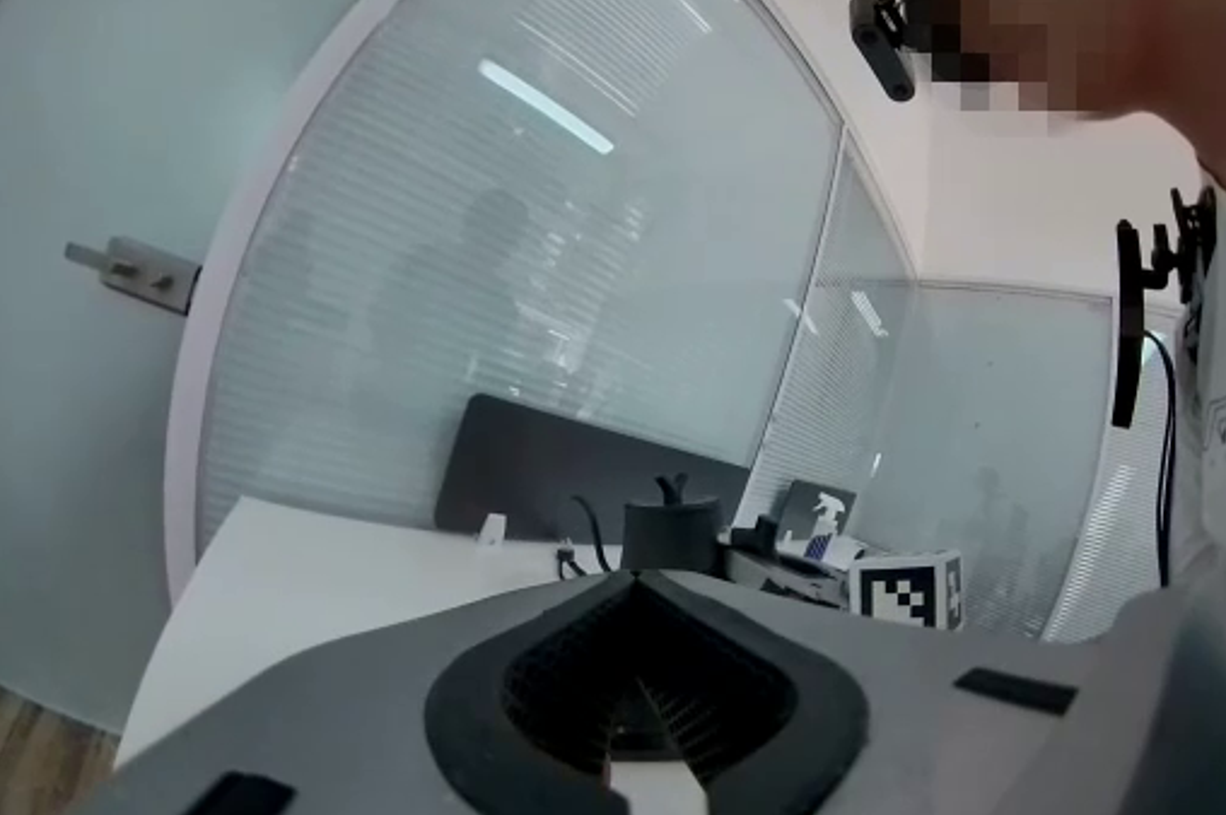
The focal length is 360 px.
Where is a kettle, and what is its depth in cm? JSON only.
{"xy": [674, 524], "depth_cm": 33.2}
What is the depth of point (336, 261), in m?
0.416
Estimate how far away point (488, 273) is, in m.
0.550
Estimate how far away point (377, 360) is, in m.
0.475
